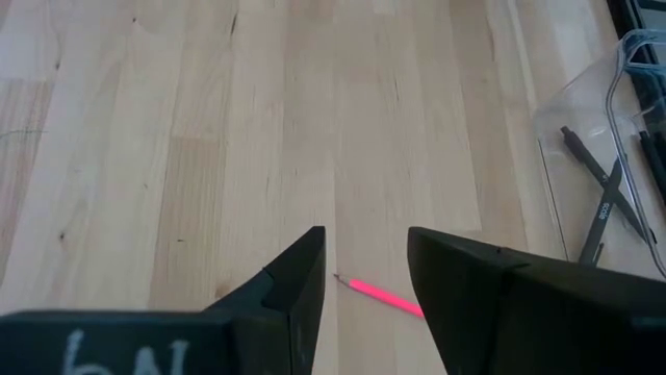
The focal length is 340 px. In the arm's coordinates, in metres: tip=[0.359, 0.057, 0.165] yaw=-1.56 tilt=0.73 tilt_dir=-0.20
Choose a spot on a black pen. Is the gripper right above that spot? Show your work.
Black pen: at (590, 253)
Spot straight below the gripper: (303, 285)
Error right in the image ≈ 0.289 m
Error up in the image ≈ 0.033 m
Image right, in the arm's axes = (cos(yaw), sin(yaw)) = (cos(-1.56), sin(-1.56)) = (0.011, -1.000)
Image up, in the arm's axes = (-sin(yaw), cos(yaw)) = (1.000, 0.011)
Move = error right × image right + error up × image up = 0.289 × (0.011, -1.000) + 0.033 × (1.000, 0.011) = (0.036, -0.289) m
Target = tip + move = (0.359, 0.057) + (0.036, -0.289) = (0.395, -0.232) m
Length of the move = √(0.036² + (-0.289)²) = 0.291 m
Lined up (within 0.02 m)? 0.291 ≥ 0.02, so no
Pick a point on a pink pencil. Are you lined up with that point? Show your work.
Pink pencil: at (361, 286)
Spot straight below the gripper: (303, 285)
Error right in the image ≈ 0.049 m
Error up in the image ≈ -0.001 m
Image right, in the arm's axes = (cos(yaw), sin(yaw)) = (cos(-1.56), sin(-1.56)) = (0.011, -1.000)
Image up, in the arm's axes = (-sin(yaw), cos(yaw)) = (1.000, 0.011)
Move = error right × image right + error up × image up = 0.049 × (0.011, -1.000) + (-0.001) × (1.000, 0.011) = (0.000, -0.049) m
Target = tip + move = (0.359, 0.057) + (0.000, -0.049) = (0.359, 0.008) m
Length of the move = √(0.000² + (-0.049)²) = 0.049 m
Lined up (within 0.02 m)? 0.049 ≥ 0.02, so no
